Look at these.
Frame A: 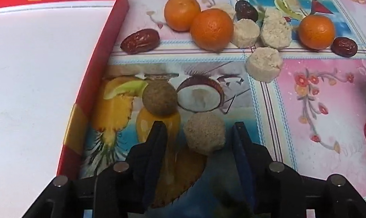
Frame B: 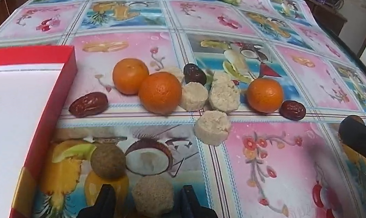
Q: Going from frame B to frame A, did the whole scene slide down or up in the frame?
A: Up
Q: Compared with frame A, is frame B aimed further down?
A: No
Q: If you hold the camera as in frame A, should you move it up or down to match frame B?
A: Up
